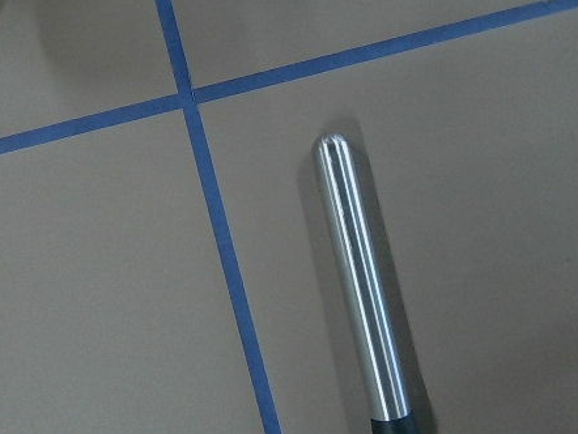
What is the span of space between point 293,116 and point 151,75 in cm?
9.3

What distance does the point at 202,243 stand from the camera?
38.1cm

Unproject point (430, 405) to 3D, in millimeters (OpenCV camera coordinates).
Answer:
(89, 118, 389)

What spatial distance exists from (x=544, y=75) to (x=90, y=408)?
1.159 ft

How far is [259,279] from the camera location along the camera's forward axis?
1.256 ft

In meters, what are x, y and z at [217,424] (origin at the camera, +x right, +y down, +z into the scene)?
(-0.045, 0.129, 0.384)

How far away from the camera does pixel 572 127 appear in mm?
387

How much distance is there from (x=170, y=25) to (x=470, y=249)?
0.23m

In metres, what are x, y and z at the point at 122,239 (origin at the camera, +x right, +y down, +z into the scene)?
(-0.104, 0.014, 0.379)

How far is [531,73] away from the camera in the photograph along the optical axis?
0.39 meters

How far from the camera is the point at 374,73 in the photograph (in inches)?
15.03

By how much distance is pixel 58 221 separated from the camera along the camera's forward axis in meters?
0.38

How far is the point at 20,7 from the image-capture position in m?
0.37

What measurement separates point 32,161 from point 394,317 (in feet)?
0.81

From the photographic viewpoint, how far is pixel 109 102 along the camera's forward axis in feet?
1.23

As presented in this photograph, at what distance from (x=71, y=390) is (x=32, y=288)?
0.224ft

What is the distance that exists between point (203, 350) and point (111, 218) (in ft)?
0.33

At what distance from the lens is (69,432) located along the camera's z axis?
0.38 metres
